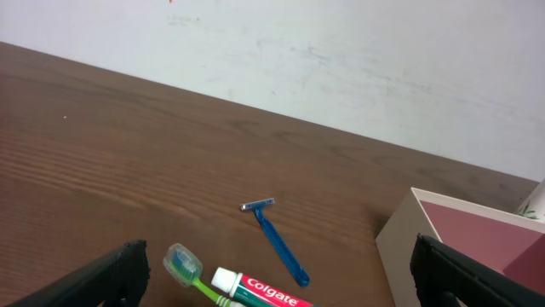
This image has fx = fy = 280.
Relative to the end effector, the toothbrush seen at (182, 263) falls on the left.
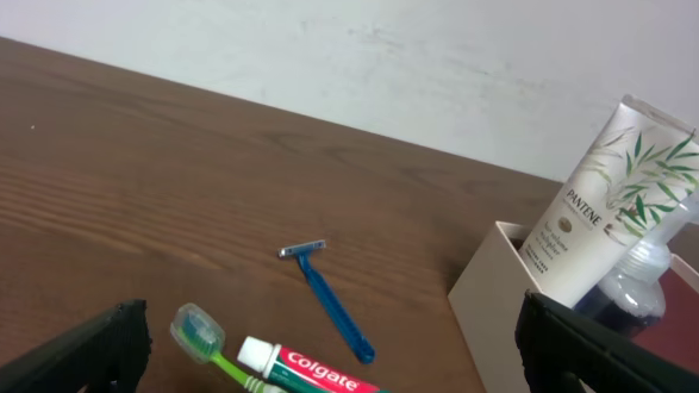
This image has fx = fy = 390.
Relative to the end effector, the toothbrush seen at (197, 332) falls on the left.
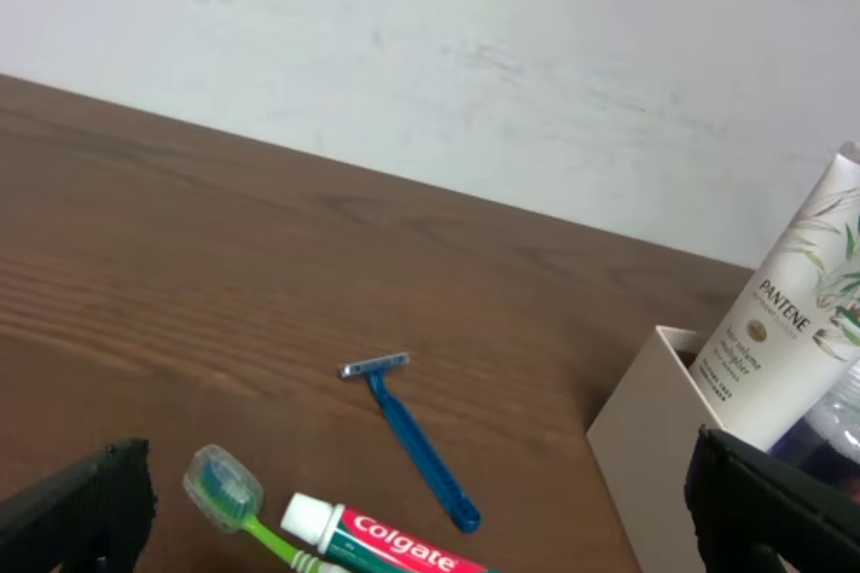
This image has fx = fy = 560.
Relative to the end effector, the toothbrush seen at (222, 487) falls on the left.
